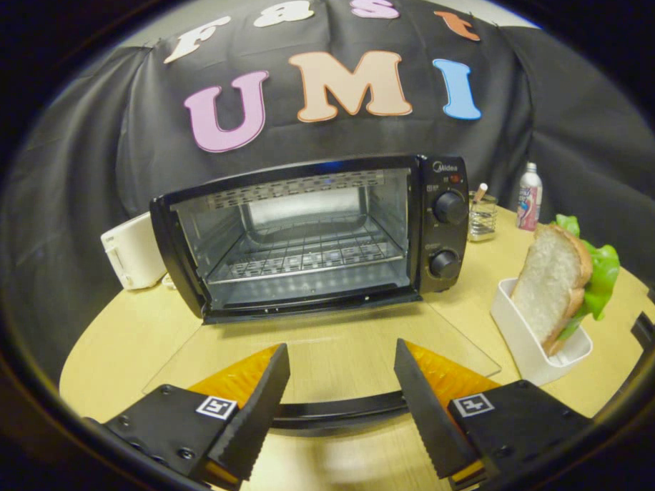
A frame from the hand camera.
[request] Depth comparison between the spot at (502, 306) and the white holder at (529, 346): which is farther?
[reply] spot at (502, 306)
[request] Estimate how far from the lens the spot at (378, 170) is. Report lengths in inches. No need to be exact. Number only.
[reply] 8
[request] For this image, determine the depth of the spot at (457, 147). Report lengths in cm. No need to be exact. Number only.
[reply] 62
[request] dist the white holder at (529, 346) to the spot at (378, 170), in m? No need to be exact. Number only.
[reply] 0.23
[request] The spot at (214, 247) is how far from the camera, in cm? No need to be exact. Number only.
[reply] 28
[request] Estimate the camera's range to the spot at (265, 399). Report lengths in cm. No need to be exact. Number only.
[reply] 8
